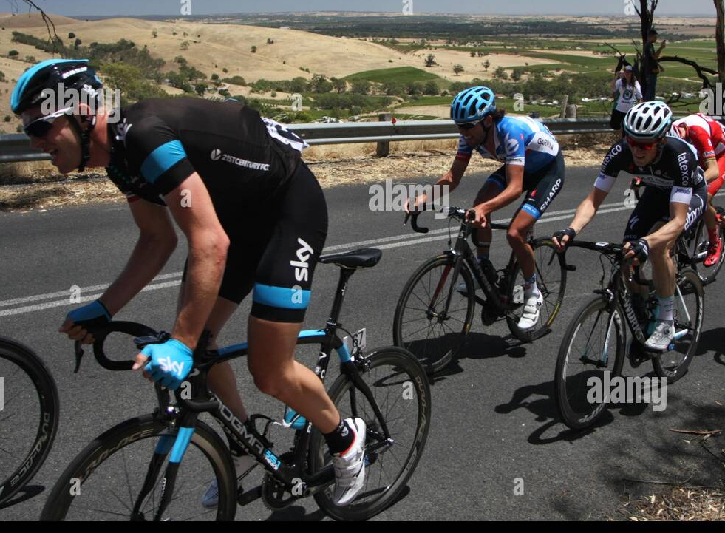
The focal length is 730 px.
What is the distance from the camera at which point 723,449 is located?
4619mm

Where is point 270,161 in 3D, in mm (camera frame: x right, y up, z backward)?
(-398, 455, -3171)

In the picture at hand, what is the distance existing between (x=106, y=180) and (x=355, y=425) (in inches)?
351

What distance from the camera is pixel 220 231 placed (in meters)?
2.76

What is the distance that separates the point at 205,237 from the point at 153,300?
13.7 feet

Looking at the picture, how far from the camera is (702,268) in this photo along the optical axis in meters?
8.28

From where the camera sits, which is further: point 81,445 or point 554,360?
point 554,360

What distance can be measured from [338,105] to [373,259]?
121 ft

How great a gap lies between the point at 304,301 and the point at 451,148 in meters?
13.5

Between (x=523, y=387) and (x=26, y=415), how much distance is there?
3.29 meters

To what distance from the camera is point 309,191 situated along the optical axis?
3.30 m

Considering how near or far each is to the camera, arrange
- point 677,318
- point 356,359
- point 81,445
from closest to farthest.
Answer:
1. point 356,359
2. point 81,445
3. point 677,318

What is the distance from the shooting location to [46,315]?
625cm

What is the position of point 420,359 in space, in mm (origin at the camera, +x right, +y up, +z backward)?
(458, -725, -5712)

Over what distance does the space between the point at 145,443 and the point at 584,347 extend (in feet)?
9.87

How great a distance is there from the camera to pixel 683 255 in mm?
6448

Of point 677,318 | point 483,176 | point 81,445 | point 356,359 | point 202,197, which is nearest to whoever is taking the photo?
point 202,197

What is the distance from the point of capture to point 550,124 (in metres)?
16.1

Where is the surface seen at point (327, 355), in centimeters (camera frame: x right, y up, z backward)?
(-16, -42, -353)

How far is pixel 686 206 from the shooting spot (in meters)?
5.10
